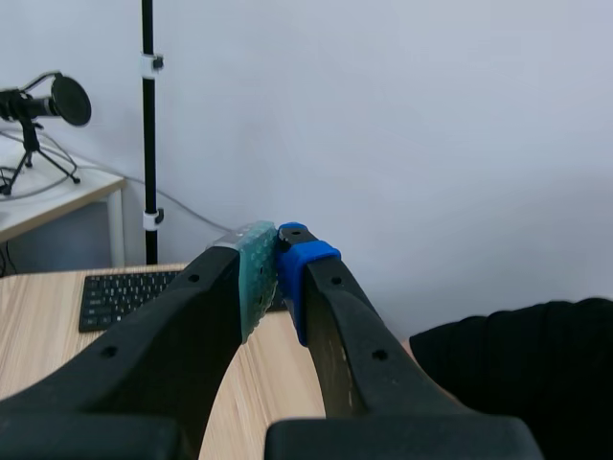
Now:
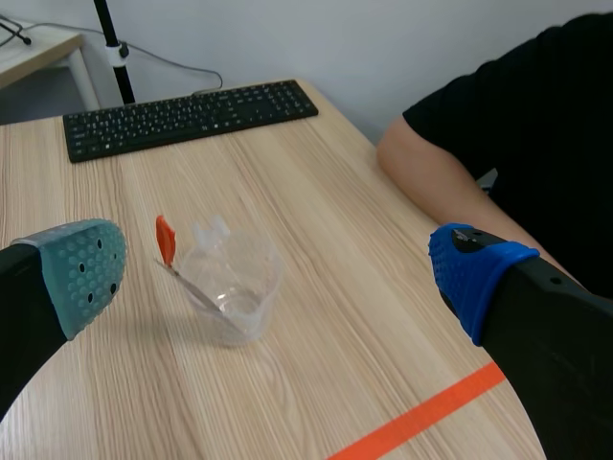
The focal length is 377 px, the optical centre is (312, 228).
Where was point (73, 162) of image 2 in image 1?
[81, 332]
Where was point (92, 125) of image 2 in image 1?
[110, 290]
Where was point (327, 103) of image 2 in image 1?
hidden
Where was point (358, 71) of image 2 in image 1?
[373, 264]
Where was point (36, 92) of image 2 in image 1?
[70, 217]
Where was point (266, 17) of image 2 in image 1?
[295, 203]
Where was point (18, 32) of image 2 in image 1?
[72, 173]
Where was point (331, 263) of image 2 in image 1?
out of view
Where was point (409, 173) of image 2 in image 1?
hidden
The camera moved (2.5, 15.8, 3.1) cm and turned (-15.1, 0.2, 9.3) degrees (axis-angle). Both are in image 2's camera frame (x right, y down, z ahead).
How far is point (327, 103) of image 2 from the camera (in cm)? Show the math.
Match in image 1: hidden, so can't triangulate
Estimated depth: about 72.0 cm
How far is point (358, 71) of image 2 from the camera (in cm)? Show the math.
Match in image 1: (373, 264)
Lens distortion: small
Without the rotation = (373, 264) rotated by (15.1, -0.2, -9.3) degrees = (369, 154)
Shift in y = 154 - 71 = 83 px
Pixels from centre = 154 - 228 = -74 px
Depth = (focal length * move down - pixels from centre * move ahead) / shift = (377 * 15.8 - (-74) * 3.1) / 83 = (5956.6 - (-229.4)) / 83 = 6186 / 83 = 74.5 cm
